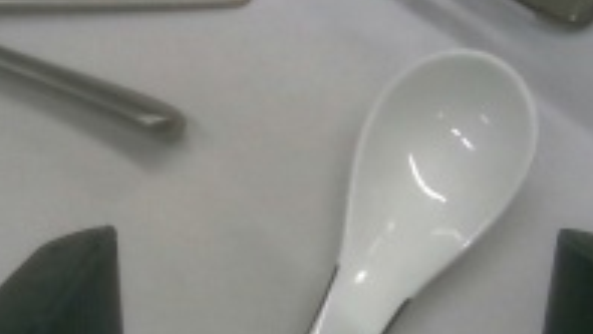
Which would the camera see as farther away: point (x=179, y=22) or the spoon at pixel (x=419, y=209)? point (x=179, y=22)
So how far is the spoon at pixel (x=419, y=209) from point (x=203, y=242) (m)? 0.058 m
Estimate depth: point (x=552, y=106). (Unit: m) 0.193 m
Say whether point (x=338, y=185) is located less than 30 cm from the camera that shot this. yep
